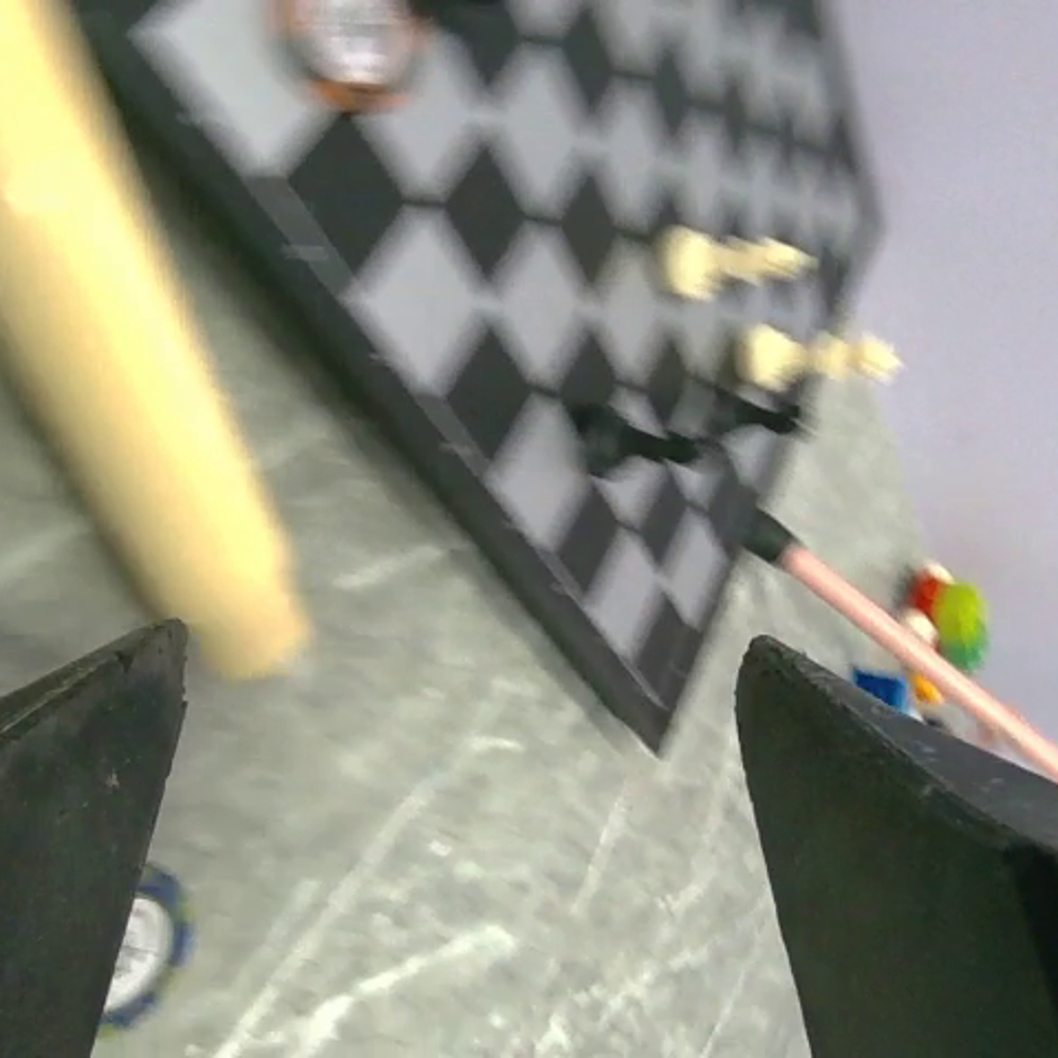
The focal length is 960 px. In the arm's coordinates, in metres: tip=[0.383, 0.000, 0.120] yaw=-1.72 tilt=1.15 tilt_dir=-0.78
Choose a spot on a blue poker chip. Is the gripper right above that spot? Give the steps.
Blue poker chip: pixel (159, 931)
Where the gripper would land: (132, 597)
Offset right in the image ≈ 0.014 m
Offset up in the image ≈ -0.085 m
Image right, in the arm's axes = (cos(yaw), sin(yaw)) = (cos(-1.72), sin(-1.72)) = (-0.149, -0.989)
Image up, in the arm's axes = (-sin(yaw), cos(yaw)) = (0.989, -0.149)
Move = offset right × image right + offset up × image up = 0.014 × (-0.149, -0.989) + (-0.085) × (0.989, -0.149) = (-0.086, -0.001) m
Goal = tip + move = (0.383, 0.000) + (-0.086, -0.001) = (0.297, -0.001) m
Distance to move = √((-0.086)² + (-0.001)²) = 0.086 m
Lined up (within 0.02 m)? 0.086 ≥ 0.02, so no
